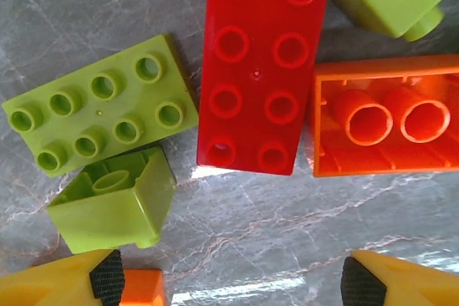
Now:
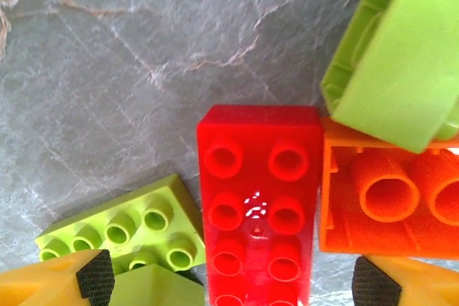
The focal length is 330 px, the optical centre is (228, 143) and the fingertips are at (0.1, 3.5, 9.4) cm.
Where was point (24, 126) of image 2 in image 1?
out of view
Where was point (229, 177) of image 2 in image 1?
out of view
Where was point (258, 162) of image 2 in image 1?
out of view
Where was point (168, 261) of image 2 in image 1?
[156, 117]
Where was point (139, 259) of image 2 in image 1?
[124, 118]
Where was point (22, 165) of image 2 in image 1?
out of view
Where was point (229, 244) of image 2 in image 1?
[230, 81]
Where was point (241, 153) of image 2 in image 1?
out of view
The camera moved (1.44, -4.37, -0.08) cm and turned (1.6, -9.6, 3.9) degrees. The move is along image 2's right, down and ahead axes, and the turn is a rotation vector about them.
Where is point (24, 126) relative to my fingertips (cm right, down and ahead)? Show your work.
In image 1: out of view, so can't triangulate
Estimated depth ≈ 11.7 cm
Right of the camera = (x - centre x) × depth / focal length = (24 - 228) × 11.7 / 330 = -7.2 cm
Down from the camera = (y - centre y) × depth / focal length = (126 - 143) × 11.7 / 330 = -0.6 cm
Offset = (right, down, depth) - fingertips = (-7.2, -0.6, 11.7) - (0.1, 3.5, 9.4) = (-7.3, -4.1, 2.3) cm
Between the fingers? no
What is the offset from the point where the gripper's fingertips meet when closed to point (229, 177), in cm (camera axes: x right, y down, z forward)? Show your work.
In image 1: out of view, so can't triangulate
Estimated depth ≈ 8.3 cm
Right of the camera = (x - centre x) × depth / focal length = (229 - 228) × 8.3 / 330 = 0.0 cm
Down from the camera = (y - centre y) × depth / focal length = (177 - 143) × 8.3 / 330 = 0.9 cm
Offset = (right, down, depth) - fingertips = (0.0, 0.9, 8.3) - (0.1, 3.5, 9.4) = (-0.1, -2.6, -1.1) cm
Between the fingers? no
